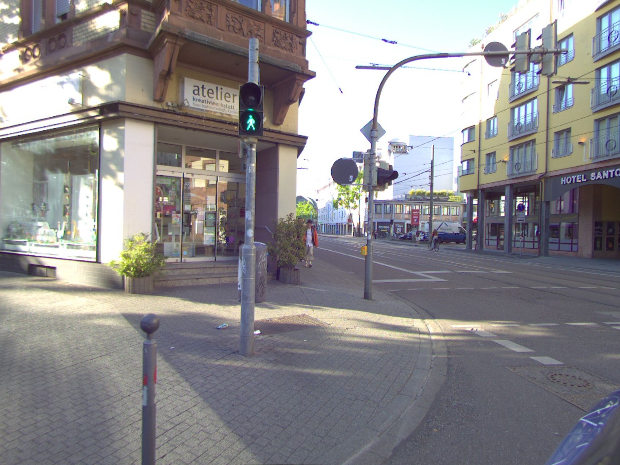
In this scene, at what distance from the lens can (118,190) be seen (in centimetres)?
717

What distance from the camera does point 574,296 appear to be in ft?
30.5

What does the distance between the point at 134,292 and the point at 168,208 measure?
2.69 m

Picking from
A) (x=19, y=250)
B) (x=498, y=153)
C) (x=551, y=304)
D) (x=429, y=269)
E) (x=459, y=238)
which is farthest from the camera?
(x=459, y=238)

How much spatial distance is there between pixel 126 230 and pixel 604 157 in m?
24.4

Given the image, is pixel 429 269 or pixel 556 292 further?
pixel 429 269

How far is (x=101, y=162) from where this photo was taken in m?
7.36

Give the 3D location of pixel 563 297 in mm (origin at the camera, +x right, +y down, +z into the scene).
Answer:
(5727, 1402, 9172)

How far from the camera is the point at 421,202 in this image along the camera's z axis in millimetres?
68816

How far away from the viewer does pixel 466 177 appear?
34481 millimetres

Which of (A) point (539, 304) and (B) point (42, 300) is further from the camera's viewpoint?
(A) point (539, 304)

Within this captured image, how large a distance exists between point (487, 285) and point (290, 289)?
6.14 metres

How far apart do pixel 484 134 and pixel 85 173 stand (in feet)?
102

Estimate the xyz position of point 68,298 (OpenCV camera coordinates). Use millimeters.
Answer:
(-4078, 1084, 6242)

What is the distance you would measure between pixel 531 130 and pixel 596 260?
972 cm

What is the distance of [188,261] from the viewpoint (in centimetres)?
907

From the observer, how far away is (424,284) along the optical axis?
11.1m

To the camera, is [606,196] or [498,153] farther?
[498,153]

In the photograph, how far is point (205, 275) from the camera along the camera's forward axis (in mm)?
8110

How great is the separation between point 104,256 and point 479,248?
3118 centimetres

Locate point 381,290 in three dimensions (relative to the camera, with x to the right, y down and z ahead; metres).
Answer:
(1.80, 1.42, 9.99)

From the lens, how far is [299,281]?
909cm

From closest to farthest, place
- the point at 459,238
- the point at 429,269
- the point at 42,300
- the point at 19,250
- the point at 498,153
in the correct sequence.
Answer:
the point at 42,300
the point at 19,250
the point at 429,269
the point at 498,153
the point at 459,238
